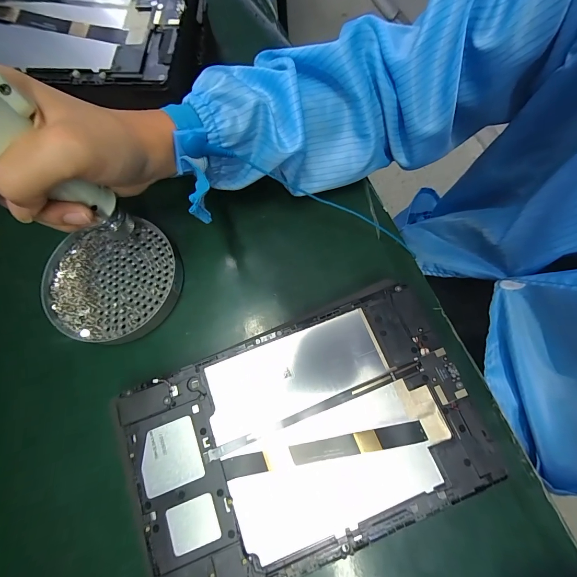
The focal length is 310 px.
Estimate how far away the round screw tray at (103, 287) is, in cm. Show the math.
Edges: (41, 280), (183, 280)
Actual size: about 12.9 cm
Size in the image = 183 - 41 = 142 px
Depth = focal length * actual size / size in the image = 310 * 12.9 / 142 = 28.2 cm
